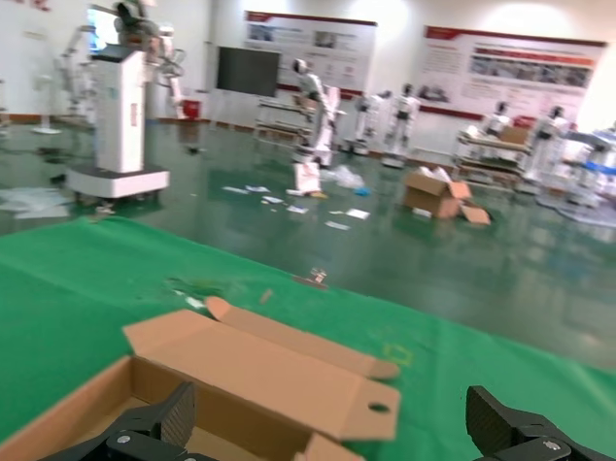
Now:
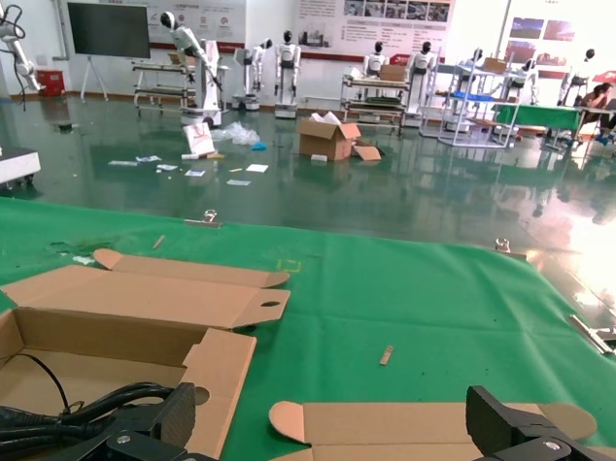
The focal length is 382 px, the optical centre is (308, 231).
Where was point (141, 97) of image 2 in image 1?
[261, 131]
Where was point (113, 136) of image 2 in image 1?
[230, 163]
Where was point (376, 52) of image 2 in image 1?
[498, 112]
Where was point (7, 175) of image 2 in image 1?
[141, 187]
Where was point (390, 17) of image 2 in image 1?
[518, 79]
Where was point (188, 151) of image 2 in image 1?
[294, 187]
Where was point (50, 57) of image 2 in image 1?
[193, 89]
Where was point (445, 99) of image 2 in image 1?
[572, 168]
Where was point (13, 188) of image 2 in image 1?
[142, 199]
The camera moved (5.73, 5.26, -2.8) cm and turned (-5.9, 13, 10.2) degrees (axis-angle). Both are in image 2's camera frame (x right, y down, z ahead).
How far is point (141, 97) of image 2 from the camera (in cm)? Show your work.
Same point in image 1: (261, 131)
Lens distortion: small
Without the rotation = (261, 131) rotated by (5.9, -13, -10.2) degrees = (143, 99)
Shift in x = 143 - 141 = 2 px, too small to triangulate
Depth ≈ 573.5 cm
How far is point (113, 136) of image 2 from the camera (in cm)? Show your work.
Same point in image 1: (230, 163)
Lens distortion: small
Without the rotation = (230, 163) rotated by (5.9, -13, -10.2) degrees = (115, 139)
Shift in y = 139 - 136 = 3 px, too small to triangulate
Depth ≈ 431.4 cm
